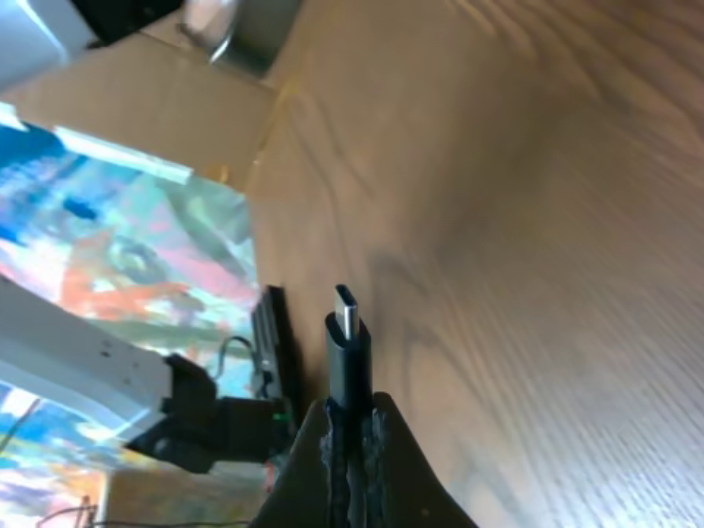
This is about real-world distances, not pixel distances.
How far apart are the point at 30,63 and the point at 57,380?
0.740 feet

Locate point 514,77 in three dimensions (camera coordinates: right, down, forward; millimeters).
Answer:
(122, -140, 358)

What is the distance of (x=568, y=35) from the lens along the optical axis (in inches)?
12.67

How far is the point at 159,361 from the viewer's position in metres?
0.406

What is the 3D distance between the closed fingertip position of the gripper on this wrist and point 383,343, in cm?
32.6

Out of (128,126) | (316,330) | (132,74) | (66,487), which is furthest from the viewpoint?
(66,487)

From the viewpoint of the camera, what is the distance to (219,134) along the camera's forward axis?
0.862m

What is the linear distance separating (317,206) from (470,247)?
0.293 m

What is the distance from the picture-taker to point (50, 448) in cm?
131.6

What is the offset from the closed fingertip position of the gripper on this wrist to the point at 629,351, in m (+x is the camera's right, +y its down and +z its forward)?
(0.142, 0.009, 0.145)

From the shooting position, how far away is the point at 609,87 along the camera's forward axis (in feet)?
0.939

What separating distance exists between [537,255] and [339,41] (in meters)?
0.511

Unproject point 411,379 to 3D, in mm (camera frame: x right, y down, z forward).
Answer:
(47, 91, 376)

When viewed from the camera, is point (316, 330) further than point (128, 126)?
No

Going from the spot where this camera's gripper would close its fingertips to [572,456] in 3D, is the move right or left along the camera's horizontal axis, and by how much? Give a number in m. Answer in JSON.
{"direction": "right", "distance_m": 0.119}

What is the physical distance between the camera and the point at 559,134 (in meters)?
0.310

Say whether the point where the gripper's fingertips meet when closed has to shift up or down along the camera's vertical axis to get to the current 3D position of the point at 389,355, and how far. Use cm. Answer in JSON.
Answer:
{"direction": "down", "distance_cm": 4.4}

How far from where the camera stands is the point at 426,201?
0.415 metres

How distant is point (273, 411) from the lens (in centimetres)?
48.3

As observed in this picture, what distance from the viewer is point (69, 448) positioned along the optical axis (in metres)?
1.335

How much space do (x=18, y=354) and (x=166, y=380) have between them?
118mm

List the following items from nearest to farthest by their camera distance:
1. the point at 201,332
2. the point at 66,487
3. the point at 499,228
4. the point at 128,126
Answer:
the point at 499,228 < the point at 128,126 < the point at 201,332 < the point at 66,487

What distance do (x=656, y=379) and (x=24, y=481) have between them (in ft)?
5.655

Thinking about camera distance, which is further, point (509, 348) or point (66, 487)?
point (66, 487)

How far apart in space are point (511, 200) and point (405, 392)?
16.7 centimetres

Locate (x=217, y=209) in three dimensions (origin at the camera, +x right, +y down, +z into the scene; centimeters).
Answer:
(-27.4, -11.2, 96.5)

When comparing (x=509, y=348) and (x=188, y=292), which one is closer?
(x=509, y=348)
